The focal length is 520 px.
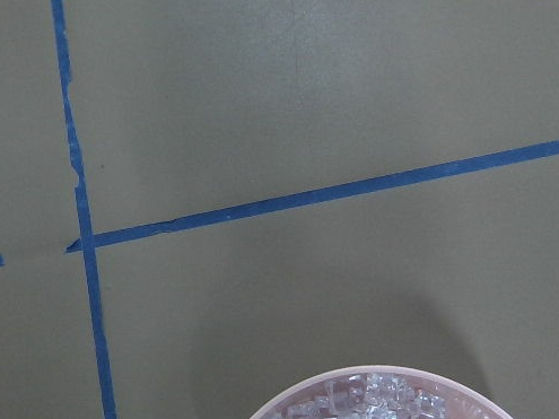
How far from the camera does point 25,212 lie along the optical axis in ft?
1.381

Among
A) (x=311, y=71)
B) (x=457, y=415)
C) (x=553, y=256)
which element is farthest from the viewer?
(x=311, y=71)

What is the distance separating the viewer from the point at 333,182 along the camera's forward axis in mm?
396

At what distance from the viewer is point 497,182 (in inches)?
15.05

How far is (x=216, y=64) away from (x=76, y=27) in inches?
4.91

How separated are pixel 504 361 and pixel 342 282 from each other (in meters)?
0.125

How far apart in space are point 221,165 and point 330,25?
0.453 feet

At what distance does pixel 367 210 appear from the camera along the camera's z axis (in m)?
0.391

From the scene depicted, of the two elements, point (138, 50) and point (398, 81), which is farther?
point (138, 50)

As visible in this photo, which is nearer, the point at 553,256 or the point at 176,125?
the point at 553,256

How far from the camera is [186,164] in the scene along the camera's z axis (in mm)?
410

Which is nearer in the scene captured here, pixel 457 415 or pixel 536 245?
pixel 457 415

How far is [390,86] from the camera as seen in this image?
0.399 meters

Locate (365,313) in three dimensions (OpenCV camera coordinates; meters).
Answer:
(0.063, 0.076, 0.382)

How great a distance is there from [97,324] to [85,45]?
22.7 cm

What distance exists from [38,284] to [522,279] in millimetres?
367

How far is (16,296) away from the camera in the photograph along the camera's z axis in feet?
1.358

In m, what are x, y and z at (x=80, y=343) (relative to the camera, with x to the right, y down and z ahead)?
(-0.154, 0.105, 0.404)

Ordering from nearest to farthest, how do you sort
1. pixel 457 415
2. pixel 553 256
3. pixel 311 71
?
pixel 457 415 → pixel 553 256 → pixel 311 71

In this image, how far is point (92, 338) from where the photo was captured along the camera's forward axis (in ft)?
1.323

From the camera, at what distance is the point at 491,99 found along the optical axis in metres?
0.389

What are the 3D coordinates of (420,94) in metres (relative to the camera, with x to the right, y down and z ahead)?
(0.106, -0.087, 0.396)

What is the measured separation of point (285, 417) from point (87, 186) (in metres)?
0.235
